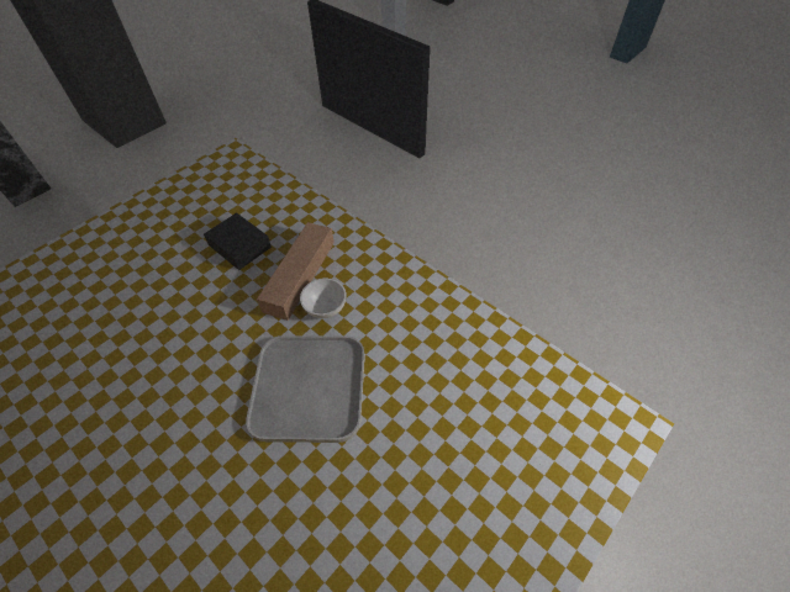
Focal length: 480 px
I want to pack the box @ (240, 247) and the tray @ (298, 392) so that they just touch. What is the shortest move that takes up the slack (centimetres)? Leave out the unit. 19
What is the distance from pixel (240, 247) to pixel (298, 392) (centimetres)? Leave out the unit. 33
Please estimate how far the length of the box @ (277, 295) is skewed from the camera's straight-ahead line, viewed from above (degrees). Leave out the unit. 21
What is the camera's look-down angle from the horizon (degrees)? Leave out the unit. 53
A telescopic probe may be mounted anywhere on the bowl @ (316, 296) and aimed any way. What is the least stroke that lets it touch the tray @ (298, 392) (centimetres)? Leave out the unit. 3
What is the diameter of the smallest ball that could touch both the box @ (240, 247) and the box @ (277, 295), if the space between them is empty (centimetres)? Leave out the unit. 6
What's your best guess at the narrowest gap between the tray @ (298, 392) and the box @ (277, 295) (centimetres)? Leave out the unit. 4
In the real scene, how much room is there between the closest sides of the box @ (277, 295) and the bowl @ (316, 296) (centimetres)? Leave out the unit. 1
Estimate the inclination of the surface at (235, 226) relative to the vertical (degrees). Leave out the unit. 90
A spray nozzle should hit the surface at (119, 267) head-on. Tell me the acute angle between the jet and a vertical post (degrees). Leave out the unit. 0
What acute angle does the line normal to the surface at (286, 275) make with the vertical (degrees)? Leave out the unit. 0
